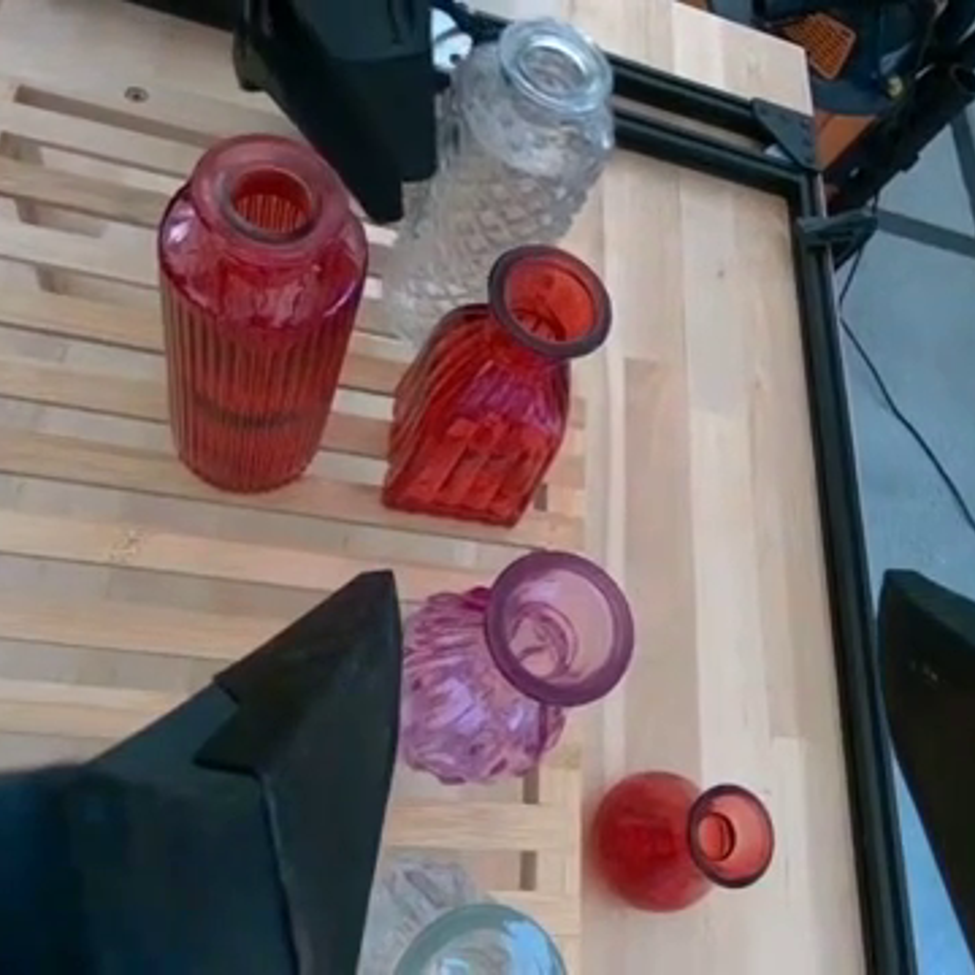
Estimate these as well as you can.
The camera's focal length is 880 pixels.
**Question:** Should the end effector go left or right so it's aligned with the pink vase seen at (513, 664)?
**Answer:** Left for the pink vase seen at (513, 664).

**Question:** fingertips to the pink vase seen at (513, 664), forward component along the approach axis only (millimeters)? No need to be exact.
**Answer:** I'd say 78 millimeters.

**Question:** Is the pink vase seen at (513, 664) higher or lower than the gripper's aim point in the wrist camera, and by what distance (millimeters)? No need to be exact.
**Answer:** About 54 millimeters down.

